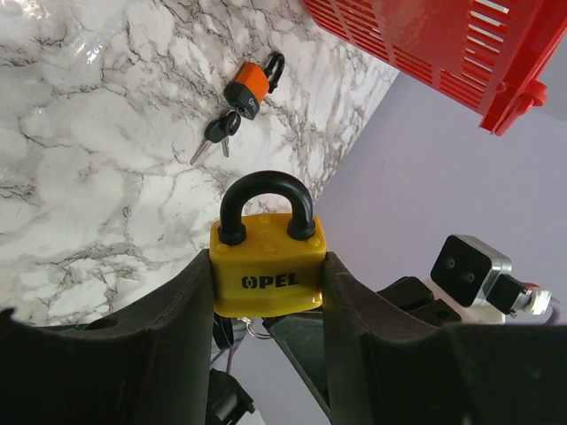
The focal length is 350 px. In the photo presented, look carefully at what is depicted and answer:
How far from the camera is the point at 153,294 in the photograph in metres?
0.097

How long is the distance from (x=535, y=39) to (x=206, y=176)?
311 mm

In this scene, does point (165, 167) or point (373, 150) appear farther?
point (373, 150)

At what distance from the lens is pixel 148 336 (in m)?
0.066

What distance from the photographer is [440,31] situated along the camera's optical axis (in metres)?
0.238

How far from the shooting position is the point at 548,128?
721 millimetres

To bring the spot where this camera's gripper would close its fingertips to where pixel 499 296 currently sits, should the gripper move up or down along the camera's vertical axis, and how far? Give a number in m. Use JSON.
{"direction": "down", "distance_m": 0.035}

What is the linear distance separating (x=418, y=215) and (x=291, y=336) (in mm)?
642

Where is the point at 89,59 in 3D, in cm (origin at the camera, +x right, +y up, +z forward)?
(-12.7, 10.2, 22.2)

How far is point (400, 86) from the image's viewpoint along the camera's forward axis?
32.32 inches

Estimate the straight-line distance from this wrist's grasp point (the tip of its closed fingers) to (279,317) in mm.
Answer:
42

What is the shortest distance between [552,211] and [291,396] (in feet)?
2.173

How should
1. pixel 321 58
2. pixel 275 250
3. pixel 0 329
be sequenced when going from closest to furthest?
pixel 0 329
pixel 275 250
pixel 321 58

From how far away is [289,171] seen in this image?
1.878 feet

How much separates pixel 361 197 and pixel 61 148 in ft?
2.112

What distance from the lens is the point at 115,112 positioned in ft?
0.840

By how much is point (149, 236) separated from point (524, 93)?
1.123 feet

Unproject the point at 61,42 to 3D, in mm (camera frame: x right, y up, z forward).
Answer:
(-133, 104, 204)

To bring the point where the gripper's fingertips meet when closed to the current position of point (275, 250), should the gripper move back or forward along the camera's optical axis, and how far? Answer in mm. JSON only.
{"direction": "back", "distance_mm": 21}

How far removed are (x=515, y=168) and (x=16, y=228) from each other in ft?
2.730

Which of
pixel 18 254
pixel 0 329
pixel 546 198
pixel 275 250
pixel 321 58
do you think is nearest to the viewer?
pixel 0 329

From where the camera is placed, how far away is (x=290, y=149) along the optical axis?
0.532m

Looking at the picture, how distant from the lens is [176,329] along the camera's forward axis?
0.083 metres

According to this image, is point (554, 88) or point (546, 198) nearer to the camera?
point (554, 88)

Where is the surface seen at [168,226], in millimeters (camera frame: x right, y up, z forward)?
(-128, -10, 380)

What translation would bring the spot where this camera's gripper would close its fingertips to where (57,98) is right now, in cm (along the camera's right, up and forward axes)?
(-13.9, 9.4, 6.8)

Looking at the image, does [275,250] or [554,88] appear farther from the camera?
[554,88]
